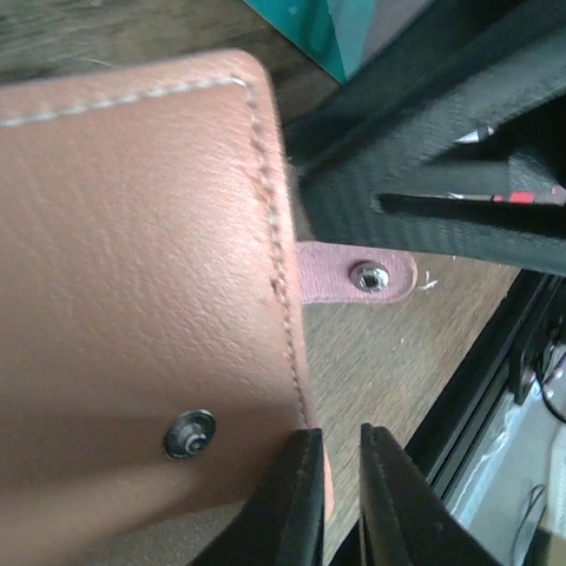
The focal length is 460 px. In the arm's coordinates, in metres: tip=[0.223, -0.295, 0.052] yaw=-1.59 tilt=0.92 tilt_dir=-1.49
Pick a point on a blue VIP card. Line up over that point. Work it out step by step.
Blue VIP card: at (328, 30)
Spot straight below the gripper: (200, 382)
Offset right in the image ≈ 0.050 m
Offset up in the image ≈ 0.089 m
Image right, in the arm's axes = (cos(yaw), sin(yaw)) = (cos(-1.59), sin(-1.59)) = (-0.019, -1.000)
Image up, in the arm's axes = (-sin(yaw), cos(yaw)) = (1.000, -0.019)
Move = offset right × image right + offset up × image up = 0.050 × (-0.019, -1.000) + 0.089 × (1.000, -0.019) = (0.088, -0.052) m
Goal = tip + move = (0.223, -0.295) + (0.088, -0.052) = (0.311, -0.347) m
Distance to move = √(0.088² + (-0.052)²) = 0.102 m
Lined up before the move (within 0.02 m)? 0.102 ≥ 0.02, so no
